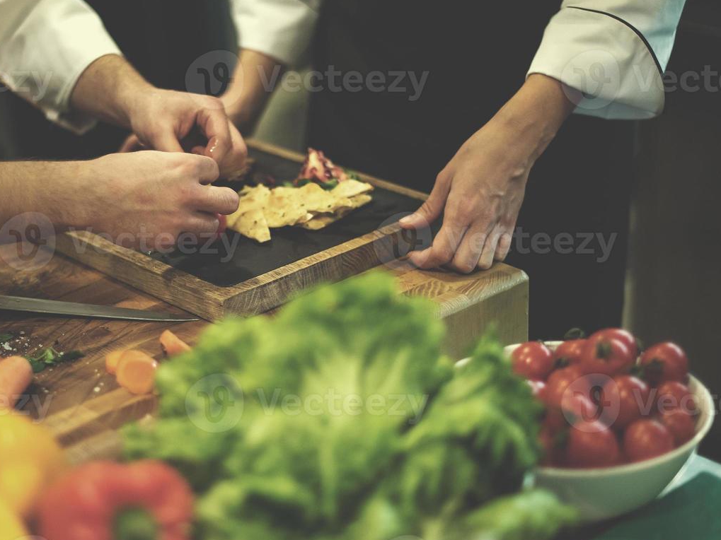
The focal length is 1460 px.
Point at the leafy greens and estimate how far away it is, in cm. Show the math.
Pixel: (348, 441)
Endpoints: (130, 425), (535, 459)
Size in the image = √((535 - 130)² + (459 - 425)²) = 406 px
Real size ≈ 23.9 cm
Distance = focal length · real size / size in the image = 1460 · 23.9 / 406 = 85.9 cm
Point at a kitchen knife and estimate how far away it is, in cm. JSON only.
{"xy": [28, 304], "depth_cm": 126.8}
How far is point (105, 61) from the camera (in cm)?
154.8
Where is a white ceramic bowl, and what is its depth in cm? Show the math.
Pixel: (625, 476)
Endpoints: (561, 499), (713, 420)
Size in the image = √((713 - 561)² + (499 - 420)²) = 171 px
Real size ≈ 11.0 cm
Distance = focal length · real size / size in the image = 1460 · 11.0 / 171 = 93.9 cm
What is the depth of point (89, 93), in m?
1.550
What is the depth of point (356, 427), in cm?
83.2
